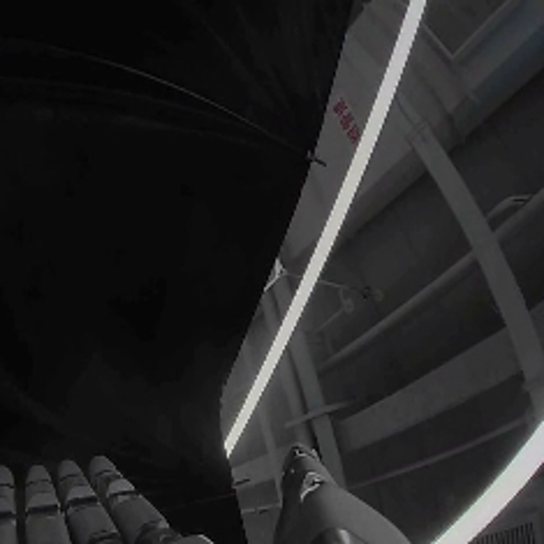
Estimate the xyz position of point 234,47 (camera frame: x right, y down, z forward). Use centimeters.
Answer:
(-7.6, -52.6, 85.0)

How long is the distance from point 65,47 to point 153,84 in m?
0.225

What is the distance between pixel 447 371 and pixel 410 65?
1.796m

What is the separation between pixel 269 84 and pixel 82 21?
0.588 metres

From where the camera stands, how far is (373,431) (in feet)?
8.694

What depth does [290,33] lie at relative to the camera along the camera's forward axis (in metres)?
1.001

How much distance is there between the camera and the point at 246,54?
2.909 feet

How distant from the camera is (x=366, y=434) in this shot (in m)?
2.678

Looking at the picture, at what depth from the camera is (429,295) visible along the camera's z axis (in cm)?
223.2

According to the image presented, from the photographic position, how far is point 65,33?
0.530 m

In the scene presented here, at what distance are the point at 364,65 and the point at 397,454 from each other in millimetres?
2654

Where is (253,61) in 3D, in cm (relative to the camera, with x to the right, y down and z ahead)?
(-3.0, -51.9, 91.4)

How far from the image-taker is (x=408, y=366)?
2589 mm

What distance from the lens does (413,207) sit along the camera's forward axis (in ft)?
8.339

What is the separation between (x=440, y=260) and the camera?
234.3 cm

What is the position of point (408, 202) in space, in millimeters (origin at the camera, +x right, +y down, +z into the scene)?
(1143, -487, 2571)

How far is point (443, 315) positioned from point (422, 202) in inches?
28.26
